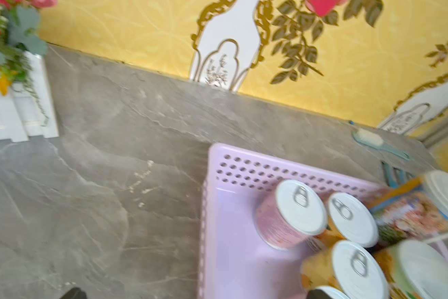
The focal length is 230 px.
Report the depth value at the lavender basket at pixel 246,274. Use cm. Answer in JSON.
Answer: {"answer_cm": 29.8}
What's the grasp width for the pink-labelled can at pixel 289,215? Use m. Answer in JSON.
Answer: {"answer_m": 0.094}
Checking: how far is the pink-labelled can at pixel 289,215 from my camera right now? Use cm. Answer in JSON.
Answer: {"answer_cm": 29.1}
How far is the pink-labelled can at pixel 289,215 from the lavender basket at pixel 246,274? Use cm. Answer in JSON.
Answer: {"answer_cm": 9.0}
